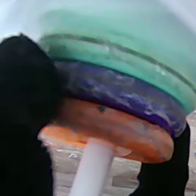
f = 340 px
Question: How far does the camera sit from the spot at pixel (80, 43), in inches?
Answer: 4.0 inches

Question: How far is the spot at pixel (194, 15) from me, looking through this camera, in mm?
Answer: 94 millimetres

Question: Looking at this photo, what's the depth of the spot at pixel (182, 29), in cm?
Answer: 9.5 centimetres

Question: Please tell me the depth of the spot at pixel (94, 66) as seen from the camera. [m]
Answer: 0.101 metres

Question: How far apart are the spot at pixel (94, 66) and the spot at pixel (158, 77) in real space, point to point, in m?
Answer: 0.018 metres

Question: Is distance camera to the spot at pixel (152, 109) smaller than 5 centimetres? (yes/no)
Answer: no

